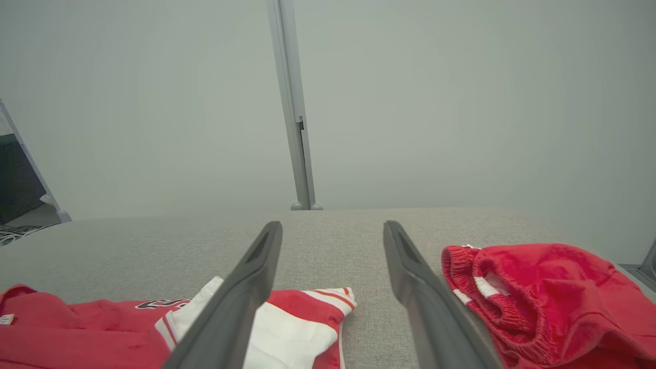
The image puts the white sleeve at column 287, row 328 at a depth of 8 inches.
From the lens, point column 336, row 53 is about 24 inches away.
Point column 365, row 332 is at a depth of 9 inches.
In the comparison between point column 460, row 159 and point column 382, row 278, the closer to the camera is point column 382, row 278.
